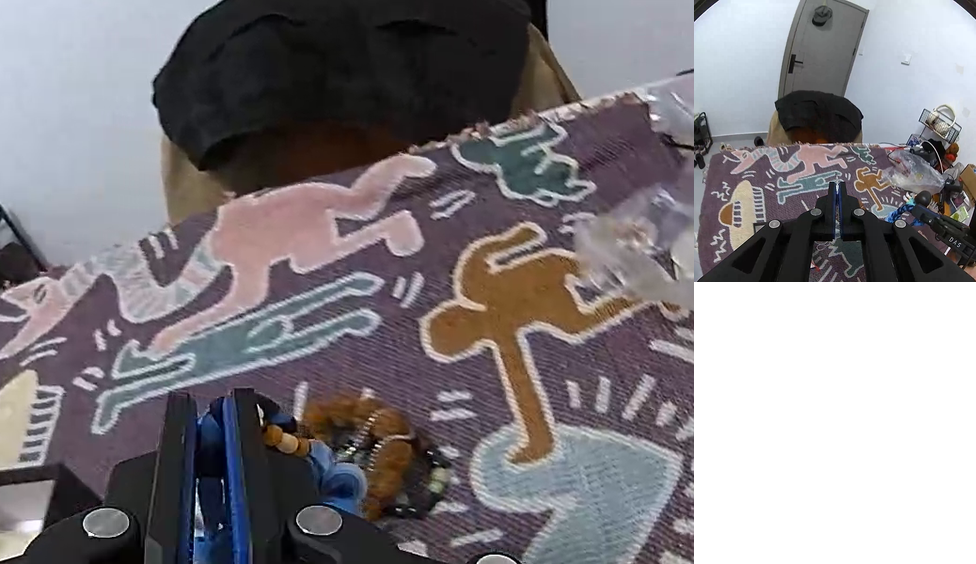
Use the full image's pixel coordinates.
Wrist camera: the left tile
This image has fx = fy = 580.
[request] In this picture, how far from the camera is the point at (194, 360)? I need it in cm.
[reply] 41.8 cm or so.
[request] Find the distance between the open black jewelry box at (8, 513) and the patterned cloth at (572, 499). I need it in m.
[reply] Roughly 0.347 m.
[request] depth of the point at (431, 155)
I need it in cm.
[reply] Its depth is about 50.0 cm.
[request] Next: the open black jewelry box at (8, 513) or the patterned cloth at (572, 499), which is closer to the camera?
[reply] The patterned cloth is nearer.
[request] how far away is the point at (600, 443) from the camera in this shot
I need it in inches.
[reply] Around 10.8 in.
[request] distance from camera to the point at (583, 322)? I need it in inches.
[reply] The depth is 13.3 in.
